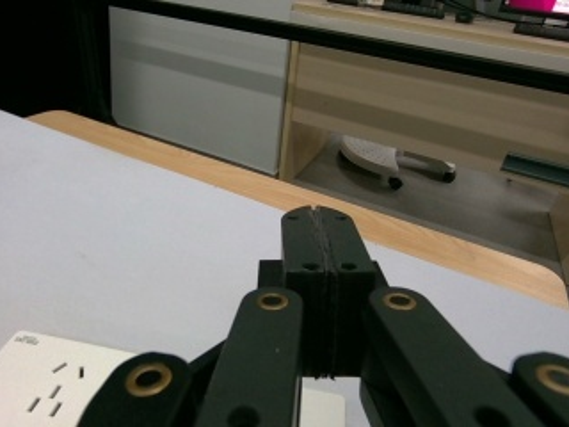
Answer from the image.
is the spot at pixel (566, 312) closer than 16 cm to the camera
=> no
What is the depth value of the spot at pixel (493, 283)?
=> Its depth is about 40.2 cm.
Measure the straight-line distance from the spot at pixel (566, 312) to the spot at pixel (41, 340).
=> approx 42.1 cm
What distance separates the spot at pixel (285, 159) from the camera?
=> It's roughly 158.9 cm from the lens.
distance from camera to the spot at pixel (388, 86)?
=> Estimated at 131.3 cm.
